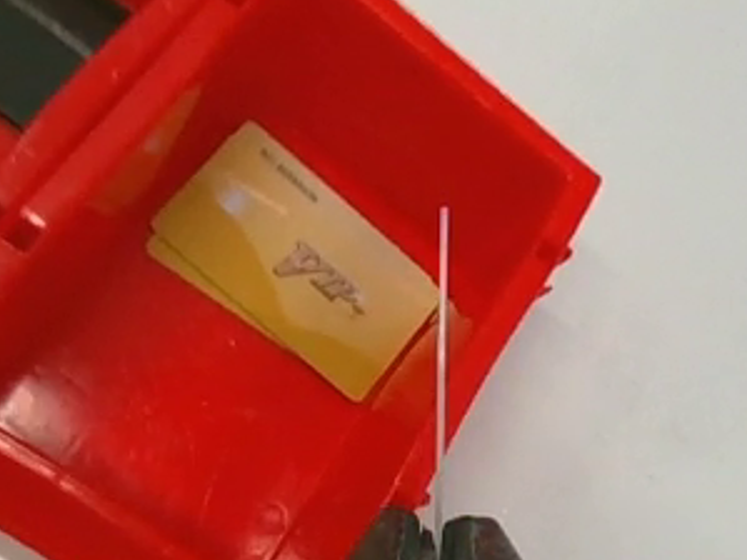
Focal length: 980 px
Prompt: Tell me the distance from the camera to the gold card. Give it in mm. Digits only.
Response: 328

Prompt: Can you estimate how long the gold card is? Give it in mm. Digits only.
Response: 90

